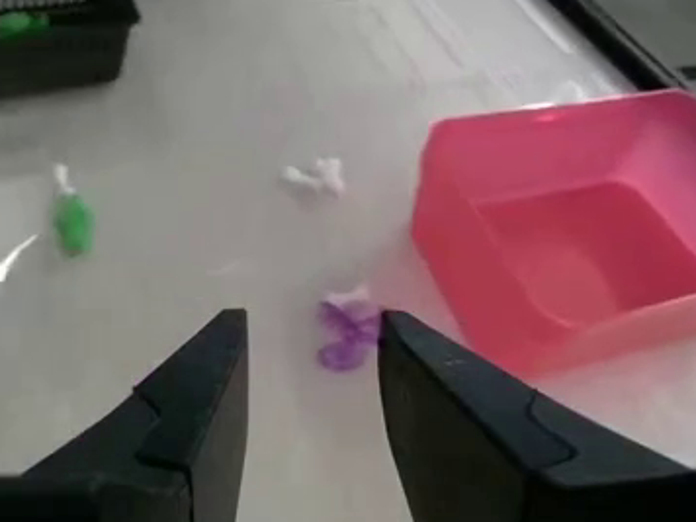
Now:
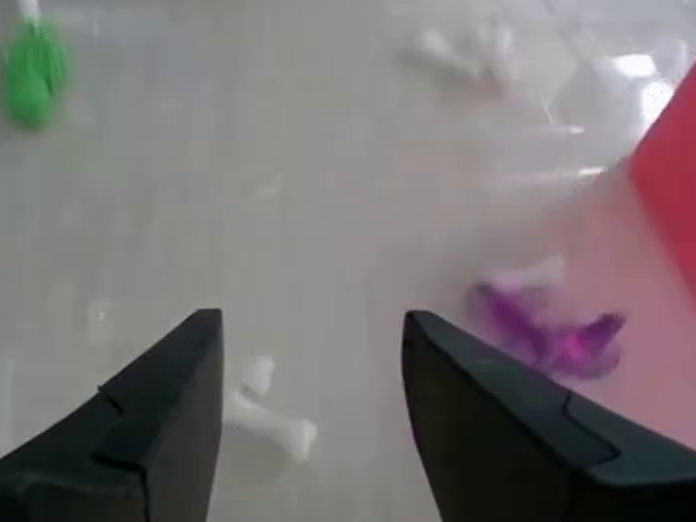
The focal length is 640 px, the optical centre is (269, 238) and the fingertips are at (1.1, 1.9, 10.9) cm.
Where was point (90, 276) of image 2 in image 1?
[110, 349]
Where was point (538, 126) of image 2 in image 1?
[357, 212]
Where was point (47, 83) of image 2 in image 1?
[85, 228]
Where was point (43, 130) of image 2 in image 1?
[83, 256]
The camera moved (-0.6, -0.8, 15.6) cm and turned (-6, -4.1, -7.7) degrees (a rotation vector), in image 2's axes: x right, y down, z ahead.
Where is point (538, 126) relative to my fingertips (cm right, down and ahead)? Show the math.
In image 1: (357, 212)
Lens distortion: small
Without the rotation = (357, 212) rotated by (6, 4.1, 7.7) degrees = (412, 159)
Disparity in x = 412 - 538 = -126 px
Pixels from centre = 412 - 269 = 143 px
Depth = (focal length * move right - pixels from centre * move ahead) / disparity = (640 * (-0.6) - 143 * 15.6) / (-126) = (-384 - 2230.8) / (-126) = -2614.8 / (-126) = 20.8 cm
Right of the camera = (x - centre x) * depth / focal length = (538 - 269) * 20.8 / 640 = 8.7 cm
Down from the camera = (y - centre y) * depth / focal length = (126 - 238) * 20.8 / 640 = -3.6 cm
From the fingertips = (right, down, depth) - fingertips = (8.7, -3.6, 20.8) - (1.1, 1.9, 10.9) = (7.6, -5.5, 9.9) cm
Between the fingers? no
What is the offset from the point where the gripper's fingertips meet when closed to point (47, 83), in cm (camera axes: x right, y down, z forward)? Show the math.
In image 1: (85, 228)
Lens distortion: small
Without the rotation = (85, 228) rotated by (6, 4.1, 7.7) degrees = (140, 140)
Disparity in x = 140 - 47 = 93 px
Pixels from centre = 140 - 269 = -129 px
Depth = (focal length * move right - pixels from centre * move ahead) / disparity = (640 * (-0.6) - (-129) * 15.6) / 93 = (-384 - (-2012.4)) / 93 = 1628.4 / 93 = 17.5 cm
Right of the camera = (x - centre x) * depth / focal length = (47 - 269) * 17.5 / 640 = -6.1 cm
Down from the camera = (y - centre y) * depth / focal length = (83 - 238) * 17.5 / 640 = -4.2 cm
From the fingertips = (right, down, depth) - fingertips = (-6.1, -4.2, 17.5) - (1.1, 1.9, 10.9) = (-7.2, -6.1, 6.6) cm
Between the fingers? no
